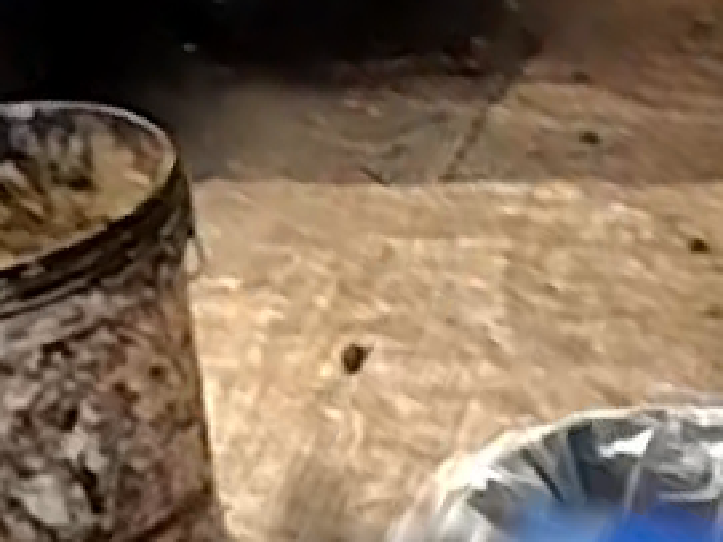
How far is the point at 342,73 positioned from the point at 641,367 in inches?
24.28

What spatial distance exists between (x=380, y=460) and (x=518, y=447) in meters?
0.281

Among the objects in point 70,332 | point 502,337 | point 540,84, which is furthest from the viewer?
point 540,84

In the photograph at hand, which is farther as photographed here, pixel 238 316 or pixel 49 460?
pixel 238 316

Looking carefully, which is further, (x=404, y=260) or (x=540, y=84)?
(x=540, y=84)

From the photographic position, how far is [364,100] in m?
1.790

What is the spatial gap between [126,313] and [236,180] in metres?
0.727

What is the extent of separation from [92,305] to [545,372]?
0.486 meters

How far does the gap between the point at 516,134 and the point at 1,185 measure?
640mm

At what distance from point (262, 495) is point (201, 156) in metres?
0.601

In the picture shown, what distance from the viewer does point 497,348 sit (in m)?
1.410

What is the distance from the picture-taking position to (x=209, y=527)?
3.768 ft

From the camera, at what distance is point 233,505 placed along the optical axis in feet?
4.207

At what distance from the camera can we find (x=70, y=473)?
1.048m

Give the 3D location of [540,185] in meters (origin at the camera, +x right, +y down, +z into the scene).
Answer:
(0.177, -0.085, 1.596)

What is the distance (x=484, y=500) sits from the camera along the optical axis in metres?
1.014

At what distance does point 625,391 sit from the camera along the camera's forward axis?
52.63 inches

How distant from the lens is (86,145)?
3.929 feet

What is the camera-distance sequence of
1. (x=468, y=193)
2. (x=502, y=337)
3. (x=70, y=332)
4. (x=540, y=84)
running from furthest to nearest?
(x=540, y=84) > (x=468, y=193) > (x=502, y=337) > (x=70, y=332)

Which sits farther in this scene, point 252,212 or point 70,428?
point 252,212

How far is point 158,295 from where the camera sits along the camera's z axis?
1062 mm

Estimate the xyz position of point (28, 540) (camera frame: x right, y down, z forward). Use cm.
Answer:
(-21.6, 17.5, 105.5)

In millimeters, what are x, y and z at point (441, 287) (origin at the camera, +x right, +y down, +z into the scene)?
(74, 15, 1496)
